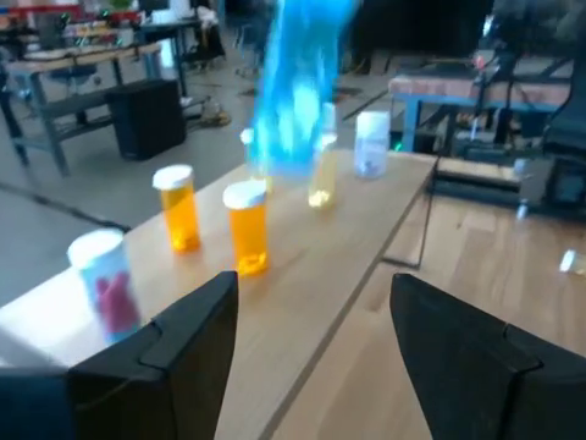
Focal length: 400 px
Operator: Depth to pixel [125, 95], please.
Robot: 313.2 cm
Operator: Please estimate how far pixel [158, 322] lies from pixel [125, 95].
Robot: 348.0 cm
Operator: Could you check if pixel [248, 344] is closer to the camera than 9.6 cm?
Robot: no
